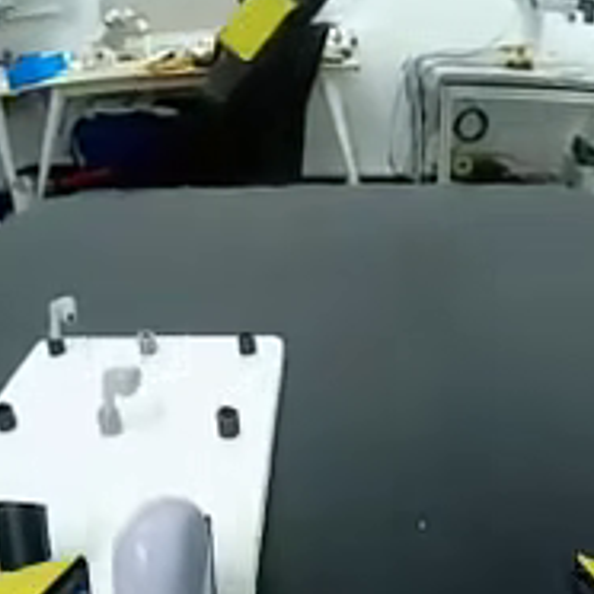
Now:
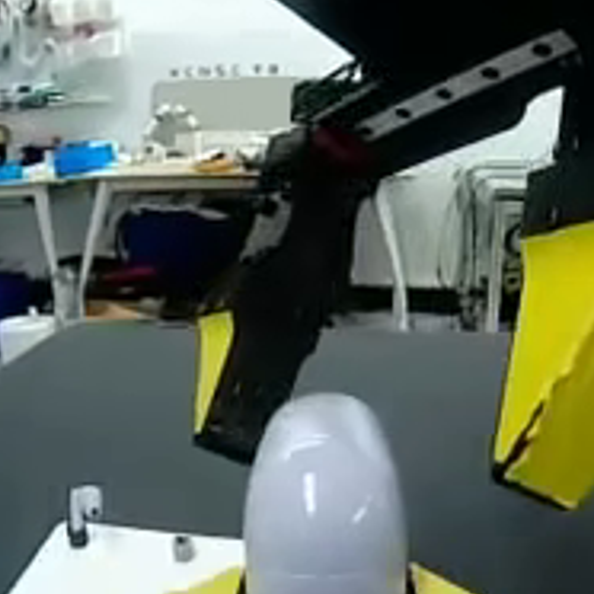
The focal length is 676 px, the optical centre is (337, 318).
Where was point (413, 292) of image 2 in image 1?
[365, 178]
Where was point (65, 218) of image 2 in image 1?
[20, 129]
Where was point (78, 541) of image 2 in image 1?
[56, 350]
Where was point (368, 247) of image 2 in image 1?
[320, 136]
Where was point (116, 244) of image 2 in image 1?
[72, 150]
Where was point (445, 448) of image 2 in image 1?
[377, 269]
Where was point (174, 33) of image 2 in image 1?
out of view
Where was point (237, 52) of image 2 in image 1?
out of view
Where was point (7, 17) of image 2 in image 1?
out of view
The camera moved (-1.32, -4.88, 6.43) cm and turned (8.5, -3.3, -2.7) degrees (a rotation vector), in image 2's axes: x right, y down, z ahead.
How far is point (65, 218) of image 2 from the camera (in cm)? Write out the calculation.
In image 1: (20, 129)
Lens distortion: too large to triangulate
Estimated depth ≈ 294.5 cm
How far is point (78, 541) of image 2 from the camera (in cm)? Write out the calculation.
In image 1: (56, 350)
Lens distortion: too large to triangulate
Estimated depth ≈ 32.5 cm
